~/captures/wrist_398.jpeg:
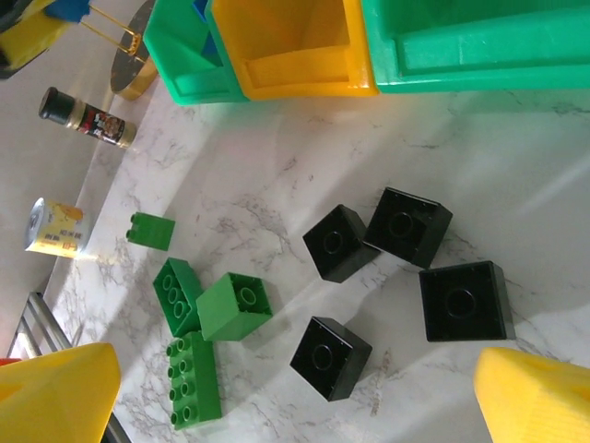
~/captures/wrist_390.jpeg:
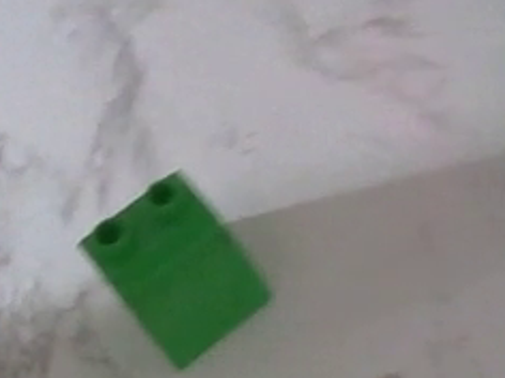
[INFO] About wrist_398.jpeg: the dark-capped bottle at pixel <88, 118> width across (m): 0.036
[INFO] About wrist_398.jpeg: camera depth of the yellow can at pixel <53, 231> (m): 0.484
